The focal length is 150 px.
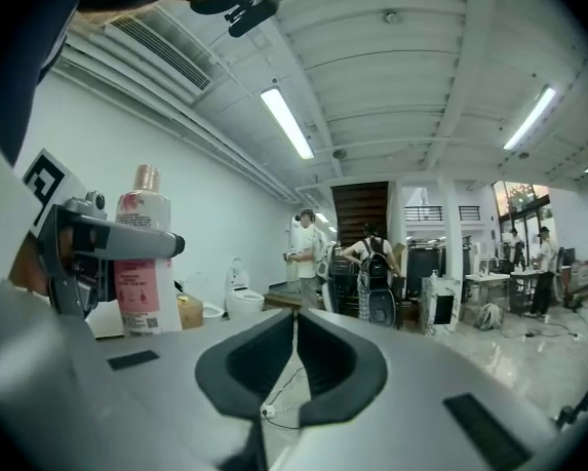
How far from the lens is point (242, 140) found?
2.300 m

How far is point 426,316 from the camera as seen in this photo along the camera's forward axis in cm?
181.4

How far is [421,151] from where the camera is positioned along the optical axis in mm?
2064

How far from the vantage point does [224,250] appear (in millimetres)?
2531

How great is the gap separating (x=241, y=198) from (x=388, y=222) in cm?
358.2

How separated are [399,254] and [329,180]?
204.6 centimetres

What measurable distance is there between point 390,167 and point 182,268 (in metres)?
4.036

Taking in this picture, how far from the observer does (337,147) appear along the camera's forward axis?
209.6 centimetres

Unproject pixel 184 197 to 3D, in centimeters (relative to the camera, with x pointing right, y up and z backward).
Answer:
(-152.2, 51.9, -185.0)

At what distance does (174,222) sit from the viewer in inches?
68.81

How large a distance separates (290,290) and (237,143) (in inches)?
136.40

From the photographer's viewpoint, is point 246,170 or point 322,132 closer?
point 322,132

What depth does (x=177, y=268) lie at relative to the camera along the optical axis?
1.769 metres

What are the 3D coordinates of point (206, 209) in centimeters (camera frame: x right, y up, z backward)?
(-135.8, 39.4, -220.5)

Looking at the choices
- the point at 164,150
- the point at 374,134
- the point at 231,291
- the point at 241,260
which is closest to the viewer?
the point at 164,150

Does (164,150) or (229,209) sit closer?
(164,150)

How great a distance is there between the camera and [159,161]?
4.857 ft
